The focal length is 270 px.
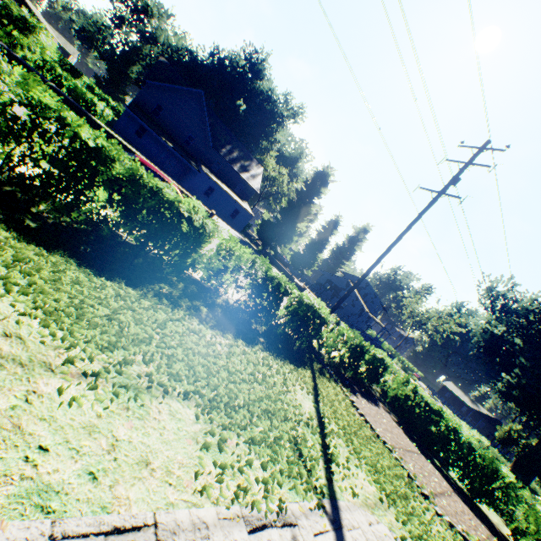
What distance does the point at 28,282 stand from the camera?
11.3 ft

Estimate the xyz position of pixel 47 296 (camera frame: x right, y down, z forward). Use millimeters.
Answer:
(-2806, 325, 3408)

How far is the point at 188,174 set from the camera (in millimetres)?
38469

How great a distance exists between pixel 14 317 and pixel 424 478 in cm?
1131

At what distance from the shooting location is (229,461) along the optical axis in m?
3.42

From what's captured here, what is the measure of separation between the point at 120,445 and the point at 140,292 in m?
3.04

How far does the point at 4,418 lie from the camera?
214 cm

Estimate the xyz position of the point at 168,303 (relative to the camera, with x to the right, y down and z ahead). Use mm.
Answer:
(-2101, 671, 5578)

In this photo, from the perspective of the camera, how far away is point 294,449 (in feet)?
15.1

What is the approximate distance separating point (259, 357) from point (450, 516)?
7.03 meters

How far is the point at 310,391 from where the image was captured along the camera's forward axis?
7.43 metres

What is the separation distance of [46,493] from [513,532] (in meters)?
14.7

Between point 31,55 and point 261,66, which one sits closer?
point 31,55

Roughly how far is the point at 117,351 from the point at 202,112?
41.0 m

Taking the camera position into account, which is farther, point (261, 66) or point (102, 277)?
point (261, 66)

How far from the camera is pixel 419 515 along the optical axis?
602cm

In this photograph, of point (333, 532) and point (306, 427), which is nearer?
point (333, 532)

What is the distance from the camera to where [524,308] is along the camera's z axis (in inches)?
838

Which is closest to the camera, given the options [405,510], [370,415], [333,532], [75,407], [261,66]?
[75,407]

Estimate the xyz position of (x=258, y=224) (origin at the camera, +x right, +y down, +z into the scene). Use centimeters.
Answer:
(-178, -668, 3925)

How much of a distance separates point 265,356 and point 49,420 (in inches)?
203

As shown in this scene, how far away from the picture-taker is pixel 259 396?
16.8 feet

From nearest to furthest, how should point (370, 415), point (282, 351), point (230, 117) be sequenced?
1. point (282, 351)
2. point (370, 415)
3. point (230, 117)
